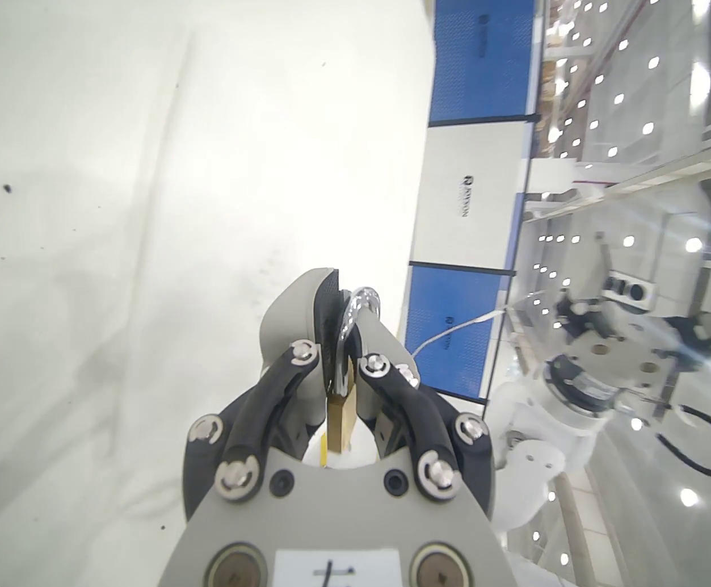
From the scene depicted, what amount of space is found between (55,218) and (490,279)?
2948mm

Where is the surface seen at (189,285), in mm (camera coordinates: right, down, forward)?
(-83, -4, 131)

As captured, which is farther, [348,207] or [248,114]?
[348,207]

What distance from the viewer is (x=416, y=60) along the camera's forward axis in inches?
15.47

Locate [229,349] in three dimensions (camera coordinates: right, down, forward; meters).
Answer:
(-0.078, 0.035, 0.165)

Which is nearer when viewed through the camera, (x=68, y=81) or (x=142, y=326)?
(x=68, y=81)

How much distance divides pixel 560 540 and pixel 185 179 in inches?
270.81

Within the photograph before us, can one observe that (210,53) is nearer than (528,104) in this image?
Yes

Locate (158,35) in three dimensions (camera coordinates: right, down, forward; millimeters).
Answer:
(-78, -103, 96)

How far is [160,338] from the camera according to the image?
123 millimetres

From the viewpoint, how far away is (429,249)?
2.870m

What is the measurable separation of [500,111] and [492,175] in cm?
54.5

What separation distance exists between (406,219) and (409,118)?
0.161 m

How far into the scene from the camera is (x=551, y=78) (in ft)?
18.252

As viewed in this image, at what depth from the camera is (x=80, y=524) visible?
10.1 cm

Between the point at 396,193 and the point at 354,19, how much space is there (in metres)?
0.224

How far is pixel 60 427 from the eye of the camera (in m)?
0.091

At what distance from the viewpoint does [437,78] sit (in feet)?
8.093

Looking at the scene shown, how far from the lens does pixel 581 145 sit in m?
5.718

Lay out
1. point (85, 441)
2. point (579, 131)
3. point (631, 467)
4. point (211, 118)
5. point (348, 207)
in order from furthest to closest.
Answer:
point (579, 131), point (631, 467), point (348, 207), point (211, 118), point (85, 441)

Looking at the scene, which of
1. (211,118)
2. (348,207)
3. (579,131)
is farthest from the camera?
(579,131)

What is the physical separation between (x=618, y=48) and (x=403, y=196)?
8.160m

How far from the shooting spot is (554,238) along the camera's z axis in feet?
21.546
